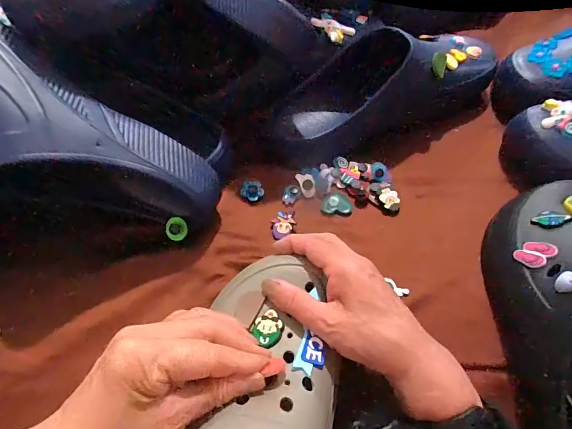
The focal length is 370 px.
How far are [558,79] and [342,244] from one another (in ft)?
1.13

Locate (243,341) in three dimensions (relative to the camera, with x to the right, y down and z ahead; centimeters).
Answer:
(-2.8, 8.4, 24.1)

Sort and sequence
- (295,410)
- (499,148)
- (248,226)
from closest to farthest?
(295,410)
(248,226)
(499,148)

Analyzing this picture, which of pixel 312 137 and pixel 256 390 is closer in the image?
pixel 256 390

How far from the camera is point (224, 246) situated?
36.8 centimetres

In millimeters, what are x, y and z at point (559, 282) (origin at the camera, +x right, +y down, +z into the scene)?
(207, 52, 272)

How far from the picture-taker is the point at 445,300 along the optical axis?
0.33 m

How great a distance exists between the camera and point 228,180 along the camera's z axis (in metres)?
0.40

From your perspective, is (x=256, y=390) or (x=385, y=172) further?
(x=385, y=172)

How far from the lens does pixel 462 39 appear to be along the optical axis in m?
0.45

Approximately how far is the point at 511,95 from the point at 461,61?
8.1 cm

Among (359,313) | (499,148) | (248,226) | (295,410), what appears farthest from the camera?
(499,148)

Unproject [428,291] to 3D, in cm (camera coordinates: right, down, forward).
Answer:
(13.3, 7.2, 33.8)

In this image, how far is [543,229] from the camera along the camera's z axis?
0.32m

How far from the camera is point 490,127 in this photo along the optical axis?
0.45 metres

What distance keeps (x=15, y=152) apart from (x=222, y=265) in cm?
18.6

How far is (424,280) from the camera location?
345mm

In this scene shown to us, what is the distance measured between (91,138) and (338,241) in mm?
219

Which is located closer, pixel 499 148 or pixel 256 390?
pixel 256 390

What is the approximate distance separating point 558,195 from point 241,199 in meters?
0.31

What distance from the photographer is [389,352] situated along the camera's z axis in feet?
0.77

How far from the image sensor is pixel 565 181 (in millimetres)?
344

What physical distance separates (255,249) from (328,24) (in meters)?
0.30
